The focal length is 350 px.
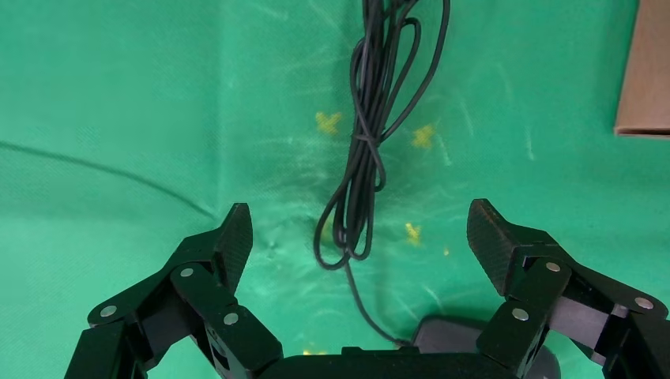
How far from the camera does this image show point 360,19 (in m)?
0.172

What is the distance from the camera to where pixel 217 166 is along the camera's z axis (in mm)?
173

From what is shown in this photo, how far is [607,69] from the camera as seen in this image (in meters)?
0.205

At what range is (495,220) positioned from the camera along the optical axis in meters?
0.129

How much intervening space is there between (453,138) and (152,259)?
0.571ft

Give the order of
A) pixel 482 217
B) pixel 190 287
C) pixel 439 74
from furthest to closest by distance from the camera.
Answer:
pixel 439 74 > pixel 482 217 > pixel 190 287

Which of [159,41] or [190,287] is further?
[159,41]

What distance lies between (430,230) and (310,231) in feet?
0.234

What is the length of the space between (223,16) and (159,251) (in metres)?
0.120

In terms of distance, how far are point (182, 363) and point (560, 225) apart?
245mm

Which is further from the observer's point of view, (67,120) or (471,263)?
(471,263)

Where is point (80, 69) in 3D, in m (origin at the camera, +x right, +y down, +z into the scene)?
(-0.115, -0.056, 0.153)

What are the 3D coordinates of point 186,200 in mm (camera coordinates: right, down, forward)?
(-76, 4, 173)

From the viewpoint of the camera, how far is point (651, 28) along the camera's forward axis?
0.193 m

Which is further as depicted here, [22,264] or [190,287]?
[22,264]

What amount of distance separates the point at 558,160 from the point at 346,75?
0.465 ft

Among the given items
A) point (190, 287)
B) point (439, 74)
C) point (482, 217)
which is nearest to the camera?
point (190, 287)

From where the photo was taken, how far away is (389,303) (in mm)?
209

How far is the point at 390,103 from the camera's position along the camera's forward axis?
0.591ft

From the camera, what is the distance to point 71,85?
15.4 cm

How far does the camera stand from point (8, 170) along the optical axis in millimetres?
156

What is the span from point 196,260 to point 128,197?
87 millimetres

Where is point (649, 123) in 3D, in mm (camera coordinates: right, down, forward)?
(177, -40, 194)
